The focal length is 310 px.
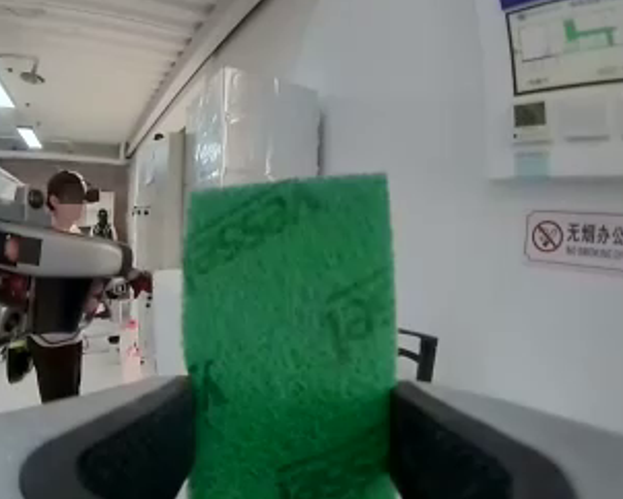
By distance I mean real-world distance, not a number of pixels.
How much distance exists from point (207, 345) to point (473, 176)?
778 mm

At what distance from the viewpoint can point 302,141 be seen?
1046mm

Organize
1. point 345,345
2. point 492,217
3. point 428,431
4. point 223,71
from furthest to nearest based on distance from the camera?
1. point 223,71
2. point 492,217
3. point 345,345
4. point 428,431

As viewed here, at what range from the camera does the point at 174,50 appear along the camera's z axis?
222.7 cm

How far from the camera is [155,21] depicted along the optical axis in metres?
1.81

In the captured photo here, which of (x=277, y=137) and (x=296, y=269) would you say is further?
(x=277, y=137)

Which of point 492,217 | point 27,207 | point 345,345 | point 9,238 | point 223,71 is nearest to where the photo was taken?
point 345,345

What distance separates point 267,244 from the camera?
95mm

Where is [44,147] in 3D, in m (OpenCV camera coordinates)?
(-4.224, -1.560, 3.777)

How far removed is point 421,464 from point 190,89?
2.90 meters

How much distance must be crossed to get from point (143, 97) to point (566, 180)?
3.91 m

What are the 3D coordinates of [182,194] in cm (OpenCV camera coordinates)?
(-54.4, -22.7, 123.2)

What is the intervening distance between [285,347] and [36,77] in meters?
2.97

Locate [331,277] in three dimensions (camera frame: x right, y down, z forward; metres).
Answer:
(0.006, 0.009, 0.095)

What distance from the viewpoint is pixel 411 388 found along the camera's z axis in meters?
0.09

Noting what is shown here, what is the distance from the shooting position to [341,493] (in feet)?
0.28

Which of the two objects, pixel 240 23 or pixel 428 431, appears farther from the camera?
pixel 240 23

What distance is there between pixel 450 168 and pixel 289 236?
0.78 meters

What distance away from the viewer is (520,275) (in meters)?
0.63

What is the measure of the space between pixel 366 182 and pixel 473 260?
73.3 cm

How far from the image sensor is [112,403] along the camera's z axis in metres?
0.06

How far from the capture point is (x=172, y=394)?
0.08 meters
